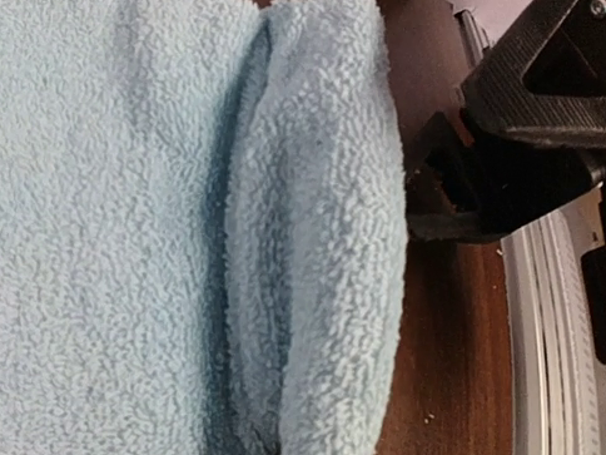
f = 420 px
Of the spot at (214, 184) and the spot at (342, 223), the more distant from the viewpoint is the spot at (214, 184).
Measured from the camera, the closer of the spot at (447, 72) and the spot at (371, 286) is the spot at (371, 286).
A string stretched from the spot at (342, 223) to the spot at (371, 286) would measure 1.4 cm.
